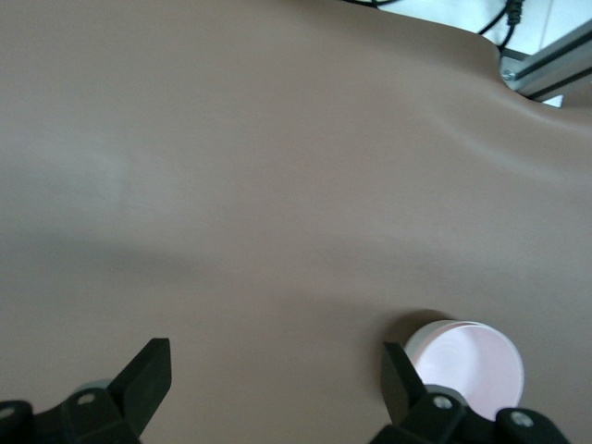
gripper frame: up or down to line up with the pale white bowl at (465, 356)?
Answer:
down
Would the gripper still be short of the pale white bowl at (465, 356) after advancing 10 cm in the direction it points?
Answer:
yes
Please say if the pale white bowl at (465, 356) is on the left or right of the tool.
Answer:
right
